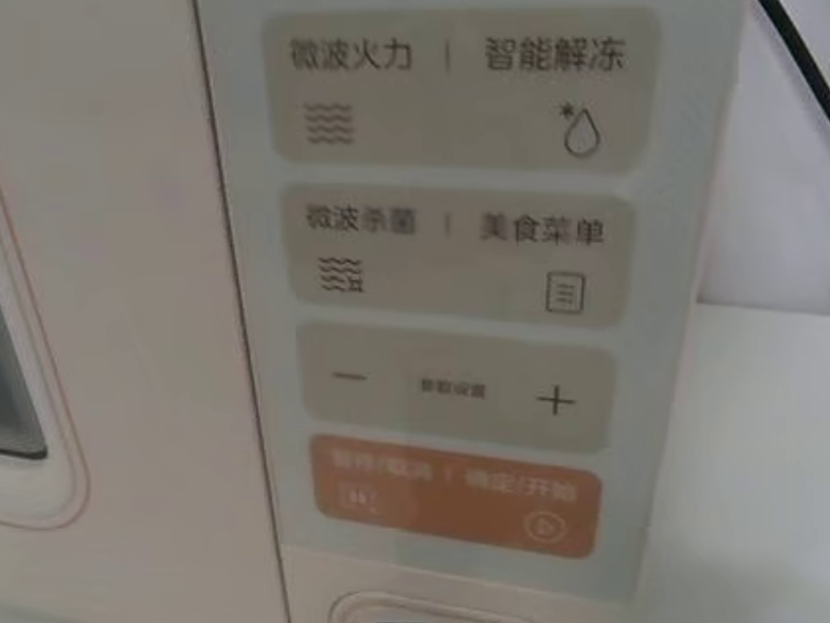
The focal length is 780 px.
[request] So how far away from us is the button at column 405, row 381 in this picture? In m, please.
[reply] In camera coordinates, the button at column 405, row 381 has a depth of 0.146 m.
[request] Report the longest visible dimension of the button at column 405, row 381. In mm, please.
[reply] The object referred to as the button at column 405, row 381 is roughly 58 mm long.
